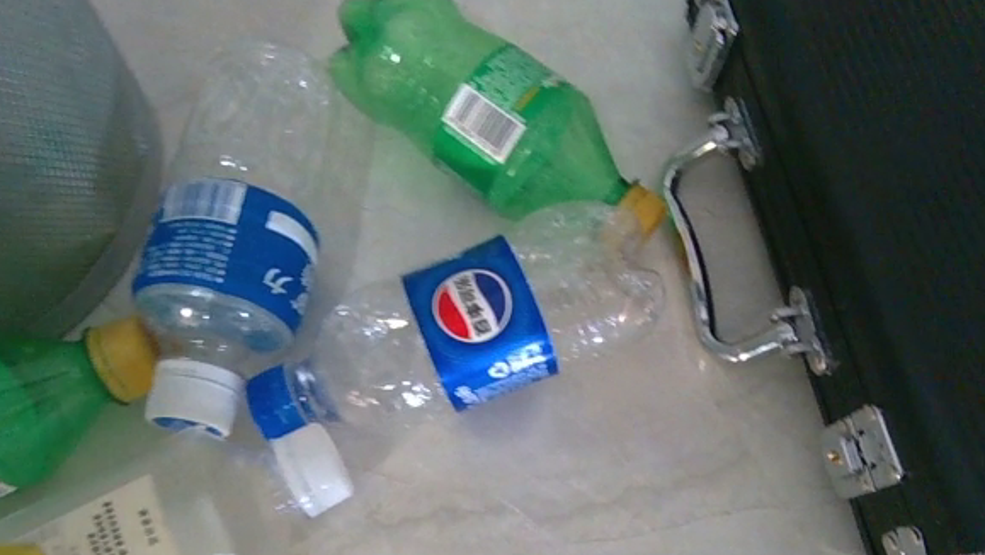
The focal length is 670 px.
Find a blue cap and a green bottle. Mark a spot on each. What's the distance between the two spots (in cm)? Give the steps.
Blue cap: pixel (271, 397), depth ≈ 24.4 cm
Green bottle: pixel (472, 97), depth ≈ 26.5 cm
Gap across the image ≈ 13.9 cm
Depth gap = 26.5 - 24.4 = 2.1 cm
Distance = √(gap across the image² + depth gap²) = √(13.9² + 2.1²) = 14.1 cm
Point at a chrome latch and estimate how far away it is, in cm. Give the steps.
Pixel: (861, 455)
Opposite edges: (845, 417), (872, 490)
Size in the image = √((872 - 845)² + (490 - 417)²) = 78 px
Actual size ≈ 2.7 cm
Distance from the camera = focal length · actual size / size in the image = 670 · 2.7 / 78 = 23.2 cm
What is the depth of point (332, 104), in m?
0.32
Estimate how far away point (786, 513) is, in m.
0.26
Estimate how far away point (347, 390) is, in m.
0.24
